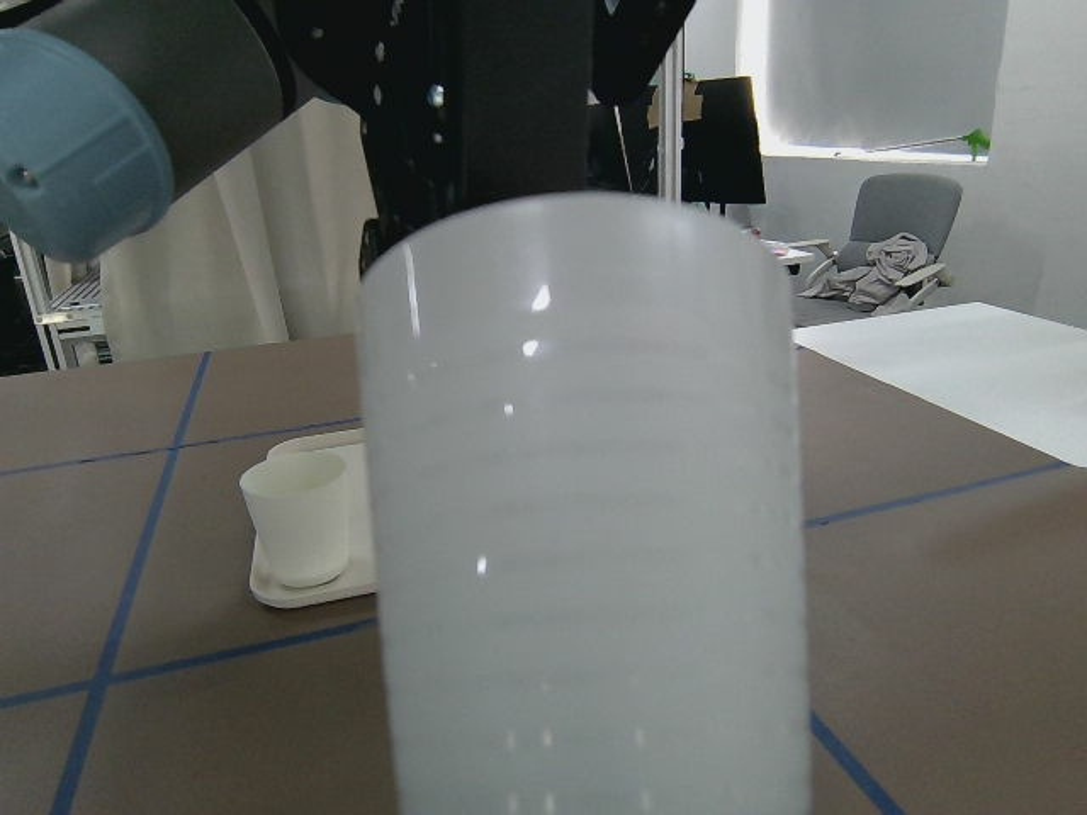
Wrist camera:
Looking at this picture, how long is the white cup at (296, 491)? I need it in metres.
0.103 meters
Find the true width of the white cup at (296, 491). I need it in metres.
0.065 meters
Estimate depth: the white cup at (296, 491). I need it in metres.
0.598 meters
